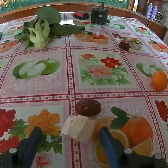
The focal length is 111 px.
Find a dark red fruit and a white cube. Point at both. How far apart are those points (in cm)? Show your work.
Dark red fruit: at (88, 107), depth ≈ 12.0 cm
White cube: at (77, 128), depth ≈ 10.1 cm
Difference across the image ≈ 2.2 cm
Depth difference = 12.0 - 10.1 = 1.9 cm
Straight-line distance = √(difference across the image² + depth difference²) = √(2.2² + 1.9²) = 2.9 cm
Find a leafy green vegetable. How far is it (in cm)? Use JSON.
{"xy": [40, 28], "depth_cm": 20.8}
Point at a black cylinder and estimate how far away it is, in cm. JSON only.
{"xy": [99, 15], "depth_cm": 28.8}
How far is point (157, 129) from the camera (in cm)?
12.0
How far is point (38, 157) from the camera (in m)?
0.106
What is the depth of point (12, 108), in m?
0.138
